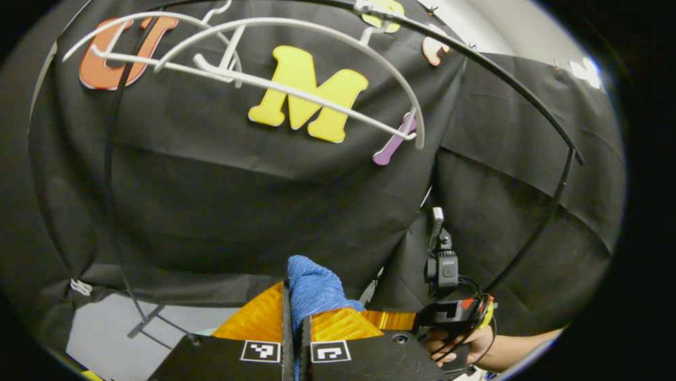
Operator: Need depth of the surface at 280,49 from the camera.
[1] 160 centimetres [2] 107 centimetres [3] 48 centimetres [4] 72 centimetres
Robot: [3]
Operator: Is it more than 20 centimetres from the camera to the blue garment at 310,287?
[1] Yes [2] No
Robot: [2]
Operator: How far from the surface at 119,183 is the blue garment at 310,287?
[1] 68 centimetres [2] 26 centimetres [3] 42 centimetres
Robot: [1]
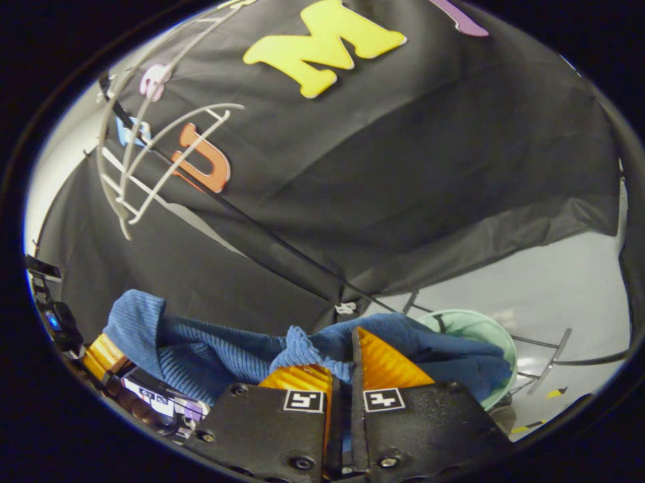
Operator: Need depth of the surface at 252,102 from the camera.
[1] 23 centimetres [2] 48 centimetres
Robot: [2]
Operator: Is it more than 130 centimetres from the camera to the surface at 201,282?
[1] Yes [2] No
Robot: [2]
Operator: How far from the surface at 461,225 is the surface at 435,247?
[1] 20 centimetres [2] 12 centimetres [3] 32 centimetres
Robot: [1]
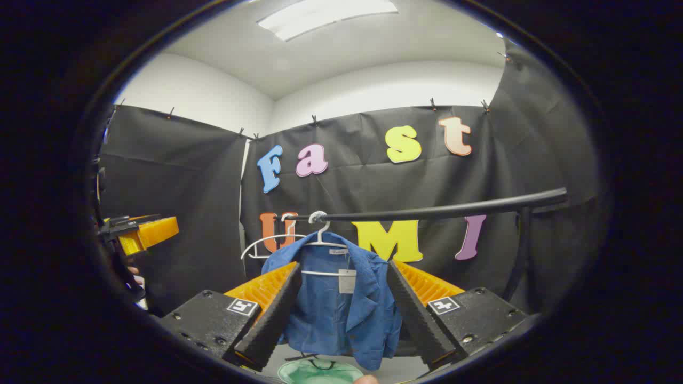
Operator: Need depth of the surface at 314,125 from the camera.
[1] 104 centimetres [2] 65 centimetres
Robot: [1]
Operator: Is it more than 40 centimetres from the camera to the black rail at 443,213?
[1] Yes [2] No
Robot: [2]
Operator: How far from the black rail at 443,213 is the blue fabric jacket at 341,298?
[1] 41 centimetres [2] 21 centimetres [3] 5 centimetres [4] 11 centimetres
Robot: [1]
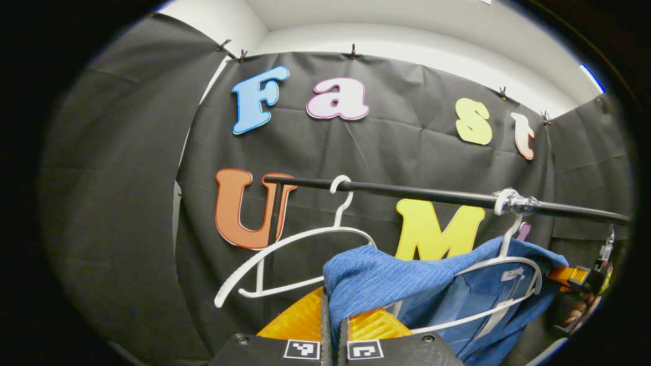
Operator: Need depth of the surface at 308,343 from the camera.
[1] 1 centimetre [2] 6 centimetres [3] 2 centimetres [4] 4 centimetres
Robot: [2]
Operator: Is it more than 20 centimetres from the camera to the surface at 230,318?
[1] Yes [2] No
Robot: [1]
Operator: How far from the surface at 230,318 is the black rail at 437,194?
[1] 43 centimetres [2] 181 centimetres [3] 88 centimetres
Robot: [3]
